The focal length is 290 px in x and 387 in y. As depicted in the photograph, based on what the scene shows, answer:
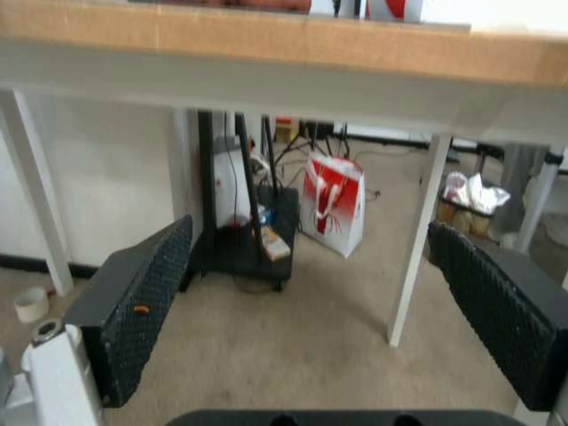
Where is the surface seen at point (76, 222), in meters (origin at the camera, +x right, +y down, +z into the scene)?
(-0.781, 0.021, 1.067)

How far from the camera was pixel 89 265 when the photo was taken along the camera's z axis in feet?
3.72

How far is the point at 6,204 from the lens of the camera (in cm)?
107.1

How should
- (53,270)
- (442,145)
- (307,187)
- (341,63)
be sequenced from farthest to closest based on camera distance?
(307,187), (53,270), (442,145), (341,63)

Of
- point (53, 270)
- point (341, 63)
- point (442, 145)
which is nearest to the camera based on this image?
point (341, 63)

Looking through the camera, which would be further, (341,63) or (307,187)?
(307,187)

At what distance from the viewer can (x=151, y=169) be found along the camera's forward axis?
3.137ft

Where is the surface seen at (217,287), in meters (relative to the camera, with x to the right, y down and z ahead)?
(-0.276, 0.222, 1.169)

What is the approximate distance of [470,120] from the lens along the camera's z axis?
25.6 cm

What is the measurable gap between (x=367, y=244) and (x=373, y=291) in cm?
28.8

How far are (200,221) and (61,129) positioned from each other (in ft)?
1.76

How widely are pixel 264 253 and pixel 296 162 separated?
1.09 meters

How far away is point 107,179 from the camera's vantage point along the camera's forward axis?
0.99 m

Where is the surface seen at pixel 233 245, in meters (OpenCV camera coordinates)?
(-0.223, 0.099, 1.239)

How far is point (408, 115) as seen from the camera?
0.27 meters

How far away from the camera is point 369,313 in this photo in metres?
1.10

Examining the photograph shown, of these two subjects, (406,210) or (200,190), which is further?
(406,210)

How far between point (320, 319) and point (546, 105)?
91.8 cm

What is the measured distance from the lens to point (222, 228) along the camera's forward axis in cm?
130.9

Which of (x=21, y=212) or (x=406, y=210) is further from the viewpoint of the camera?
(x=406, y=210)

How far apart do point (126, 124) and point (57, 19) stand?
79.3 cm

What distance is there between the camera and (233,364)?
911 mm

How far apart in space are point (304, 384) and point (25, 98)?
3.643 ft
